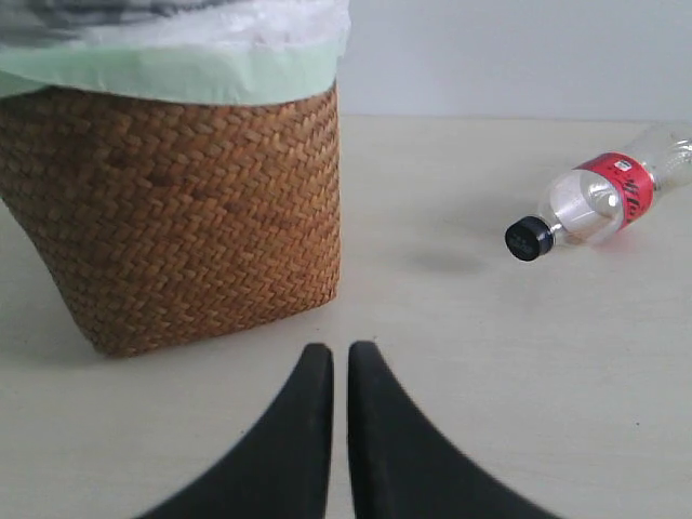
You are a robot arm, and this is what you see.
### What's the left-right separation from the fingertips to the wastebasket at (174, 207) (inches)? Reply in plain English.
It's 3.3 in to the left.

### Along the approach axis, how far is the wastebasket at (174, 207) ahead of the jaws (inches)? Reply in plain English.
Something like 6.1 in.

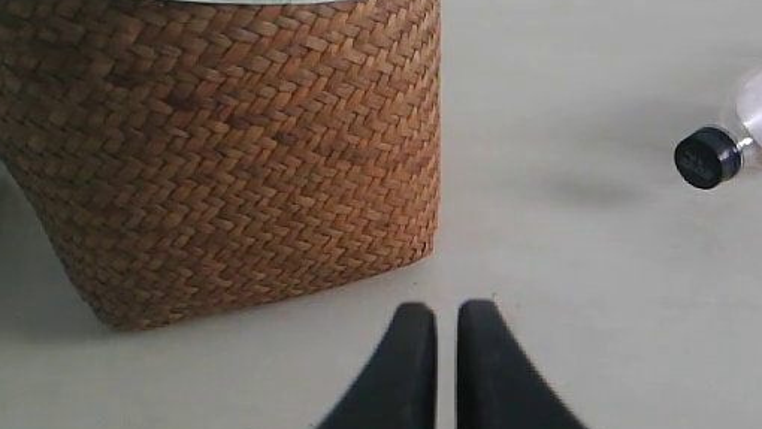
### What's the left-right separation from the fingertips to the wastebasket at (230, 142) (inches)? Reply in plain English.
It's 3.2 in to the left.

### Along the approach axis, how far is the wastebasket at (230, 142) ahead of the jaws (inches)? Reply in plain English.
Something like 6.3 in.

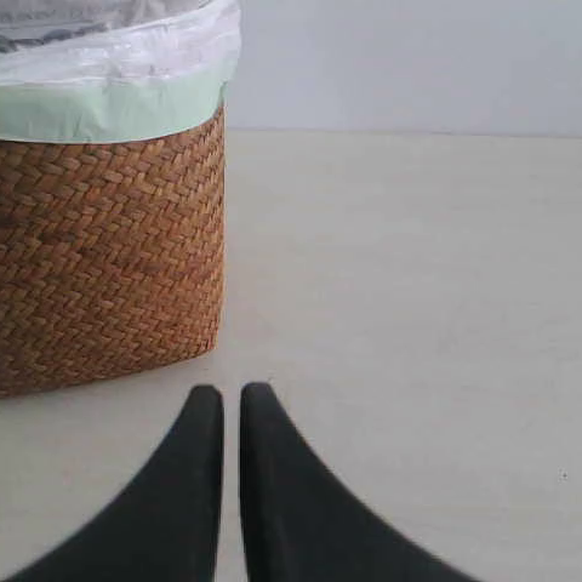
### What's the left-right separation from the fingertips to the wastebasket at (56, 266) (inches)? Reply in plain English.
It's 3.3 in to the left.

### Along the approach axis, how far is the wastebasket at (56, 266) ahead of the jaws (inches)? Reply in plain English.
Something like 6.4 in.

